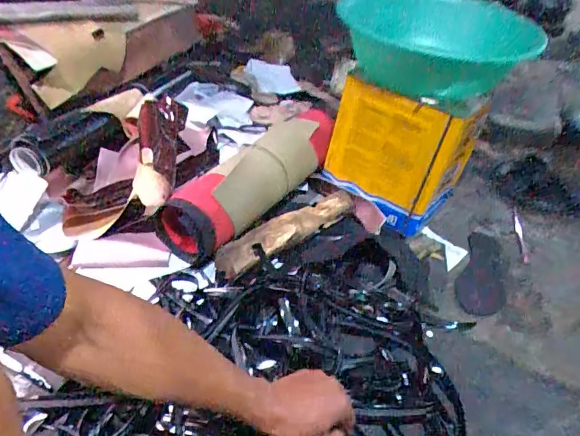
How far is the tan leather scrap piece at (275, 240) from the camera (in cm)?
80.2
